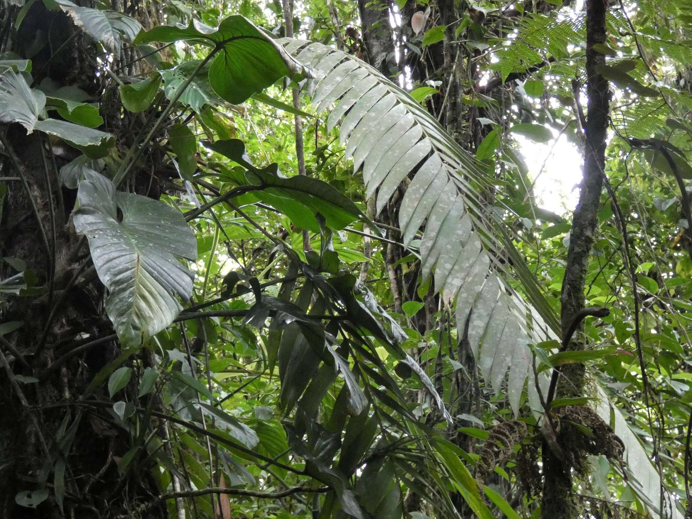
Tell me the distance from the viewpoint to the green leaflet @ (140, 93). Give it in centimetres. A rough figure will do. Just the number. 257
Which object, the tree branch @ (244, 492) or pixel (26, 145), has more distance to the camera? pixel (26, 145)
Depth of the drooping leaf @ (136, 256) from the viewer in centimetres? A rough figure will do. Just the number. 201
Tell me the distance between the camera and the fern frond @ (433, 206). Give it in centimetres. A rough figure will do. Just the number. 228
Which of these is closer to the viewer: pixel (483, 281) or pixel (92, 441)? pixel (483, 281)
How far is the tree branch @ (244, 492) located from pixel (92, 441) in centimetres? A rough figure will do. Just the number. 61
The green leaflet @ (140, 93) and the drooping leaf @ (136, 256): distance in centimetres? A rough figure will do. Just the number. 82
